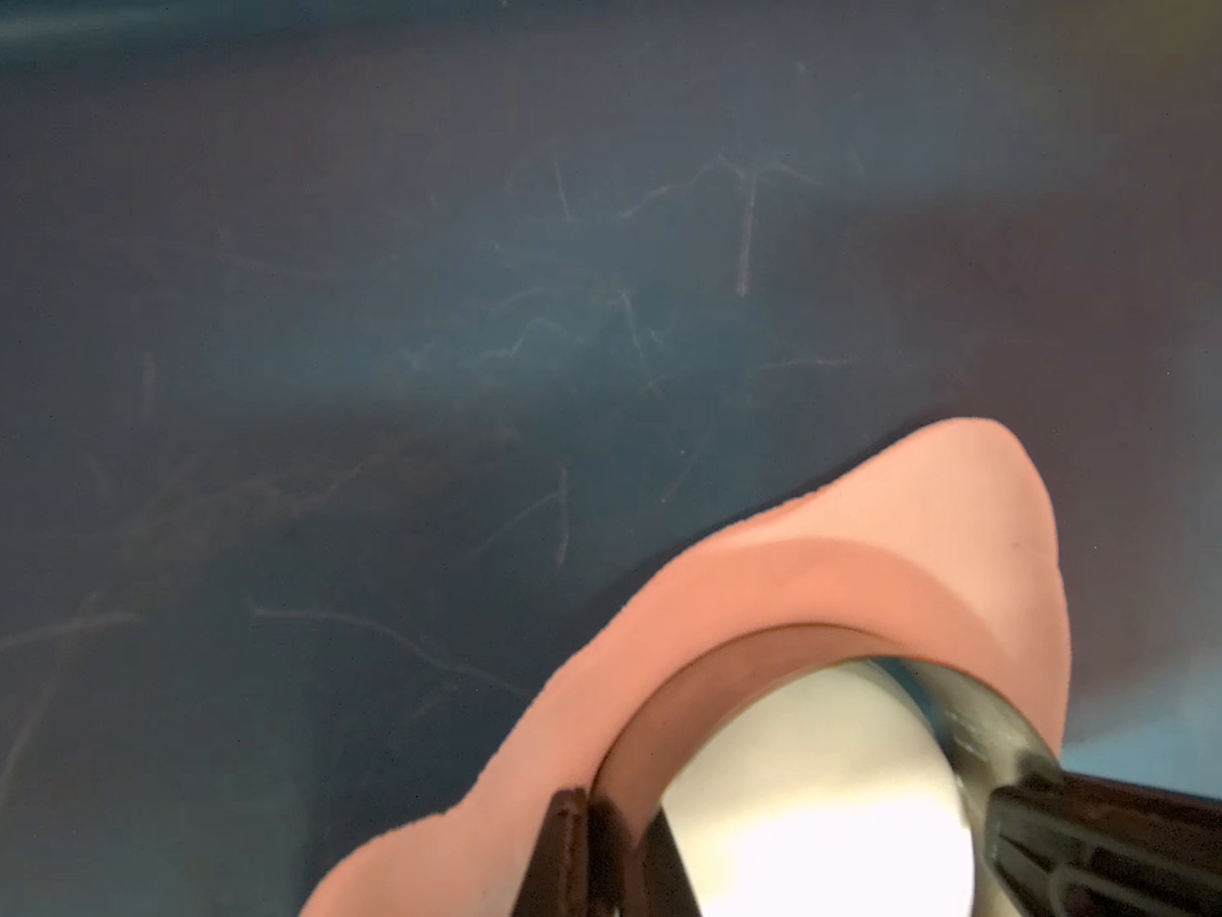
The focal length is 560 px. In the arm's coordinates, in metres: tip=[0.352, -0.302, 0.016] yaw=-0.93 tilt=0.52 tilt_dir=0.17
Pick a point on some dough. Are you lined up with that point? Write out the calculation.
Dough: pixel (807, 564)
Spot straight below the gripper: (605, 814)
Gap right in the picture ≈ 0.039 m
Gap up in the picture ≈ 0.039 m
Picture right, in the arm's axes = (cos(yaw), sin(yaw)) = (cos(-0.93), sin(-0.93)) = (0.598, -0.802)
Picture up, in the arm's axes = (-sin(yaw), cos(yaw)) = (0.802, 0.598)
Move = gap right × picture right + gap up × picture up = 0.039 × (0.598, -0.802) + 0.039 × (0.802, 0.598) = (0.055, -0.008) m
Goal = tip + move = (0.352, -0.302) + (0.055, -0.008) = (0.407, -0.310) m
Distance to move = √(0.055² + (-0.008)²) = 0.056 m
Lined up (within 0.02 m)? 0.056 ≥ 0.02, so no
